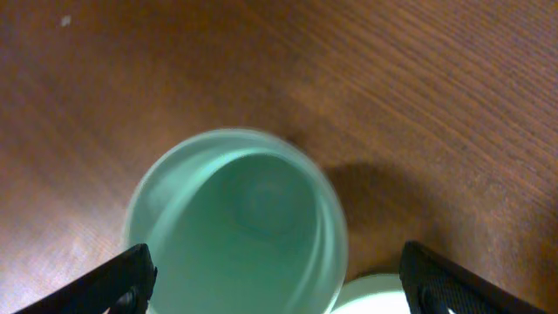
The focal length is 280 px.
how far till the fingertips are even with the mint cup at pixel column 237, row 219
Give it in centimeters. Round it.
7 centimeters forward.
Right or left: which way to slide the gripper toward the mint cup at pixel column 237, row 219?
For the mint cup at pixel column 237, row 219, it's left.
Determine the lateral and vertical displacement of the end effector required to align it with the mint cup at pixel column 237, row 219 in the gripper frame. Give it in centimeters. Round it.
You'd move 3 centimeters left and 4 centimeters down.
